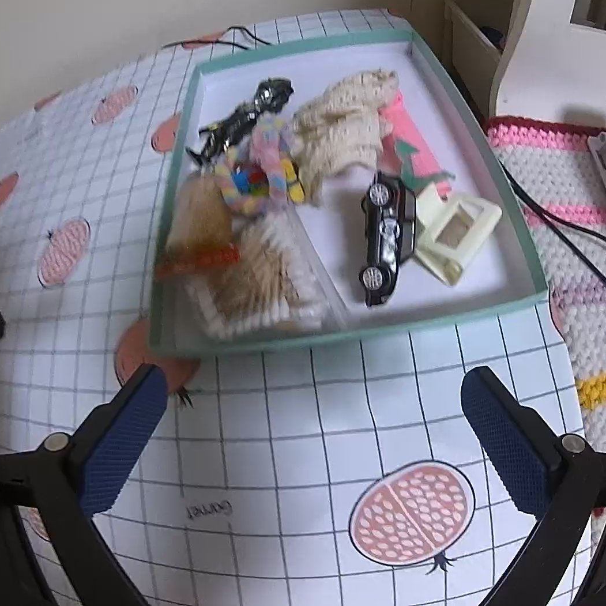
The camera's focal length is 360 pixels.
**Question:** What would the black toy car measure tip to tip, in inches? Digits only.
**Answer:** 2.7

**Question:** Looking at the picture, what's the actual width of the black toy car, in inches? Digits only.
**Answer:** 1.1

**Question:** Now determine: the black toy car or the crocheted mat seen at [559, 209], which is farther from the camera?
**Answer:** crocheted mat

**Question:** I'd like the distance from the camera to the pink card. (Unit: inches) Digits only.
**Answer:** 8.8

